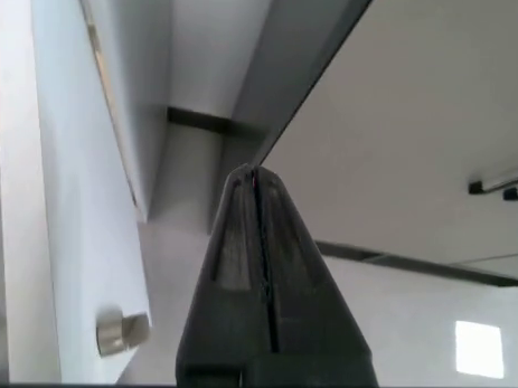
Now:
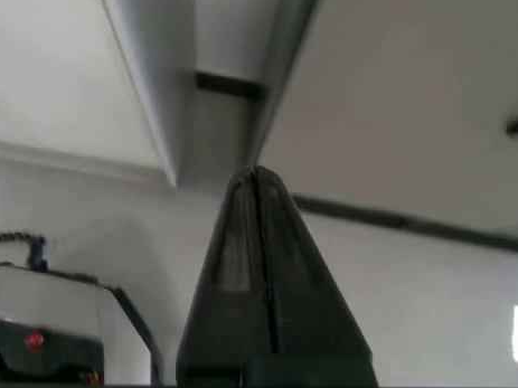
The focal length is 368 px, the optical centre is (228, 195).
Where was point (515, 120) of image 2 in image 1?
[476, 181]
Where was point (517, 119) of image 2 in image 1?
[479, 181]
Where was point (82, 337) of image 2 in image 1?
out of view
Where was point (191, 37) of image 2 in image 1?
[167, 75]
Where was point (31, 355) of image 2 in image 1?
out of view
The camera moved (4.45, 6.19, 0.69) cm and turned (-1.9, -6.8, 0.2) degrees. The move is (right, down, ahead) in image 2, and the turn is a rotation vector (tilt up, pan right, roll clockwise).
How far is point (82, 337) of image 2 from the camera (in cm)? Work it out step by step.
In image 1: out of view, so can't triangulate
Depth by eye ≈ 70.8 cm
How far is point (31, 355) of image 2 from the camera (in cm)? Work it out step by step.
In image 1: out of view, so can't triangulate
Depth by eye ≈ 68.5 cm
